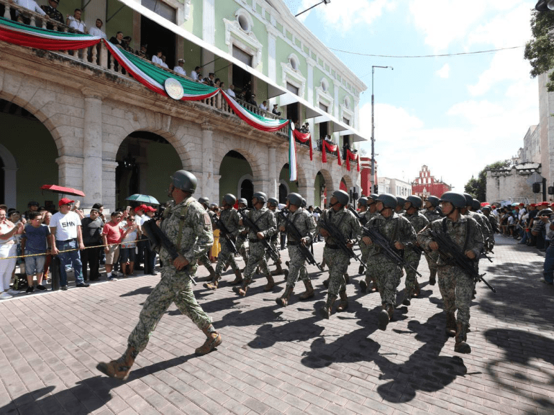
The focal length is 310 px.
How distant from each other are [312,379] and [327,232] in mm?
2322

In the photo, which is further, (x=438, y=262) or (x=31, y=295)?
(x=31, y=295)

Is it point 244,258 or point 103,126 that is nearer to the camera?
point 244,258

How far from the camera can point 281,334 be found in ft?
13.1

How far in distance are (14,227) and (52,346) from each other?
337cm

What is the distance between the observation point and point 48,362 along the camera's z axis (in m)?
3.26

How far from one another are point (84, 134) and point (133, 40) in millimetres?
4531

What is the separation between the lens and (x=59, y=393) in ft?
8.87

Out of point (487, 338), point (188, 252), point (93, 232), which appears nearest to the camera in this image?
point (188, 252)

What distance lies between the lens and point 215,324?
4316 mm

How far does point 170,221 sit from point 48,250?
15.6ft

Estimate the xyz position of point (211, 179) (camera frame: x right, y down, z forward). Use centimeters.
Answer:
(-267, -114, 1248)

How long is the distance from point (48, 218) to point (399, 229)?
728 centimetres

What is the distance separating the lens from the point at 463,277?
363cm

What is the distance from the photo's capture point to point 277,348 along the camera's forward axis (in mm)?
3586

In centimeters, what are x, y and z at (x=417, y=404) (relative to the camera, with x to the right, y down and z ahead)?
(117, 163, 253)

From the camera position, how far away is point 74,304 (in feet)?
17.2

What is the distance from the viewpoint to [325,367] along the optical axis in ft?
10.3

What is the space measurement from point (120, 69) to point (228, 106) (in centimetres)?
436

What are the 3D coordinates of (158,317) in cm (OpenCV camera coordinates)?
(-116, 107, 300)

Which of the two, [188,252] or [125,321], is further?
[125,321]

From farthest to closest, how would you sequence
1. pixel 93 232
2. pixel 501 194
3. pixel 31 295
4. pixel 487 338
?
1. pixel 501 194
2. pixel 93 232
3. pixel 31 295
4. pixel 487 338

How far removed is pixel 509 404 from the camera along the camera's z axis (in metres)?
2.53
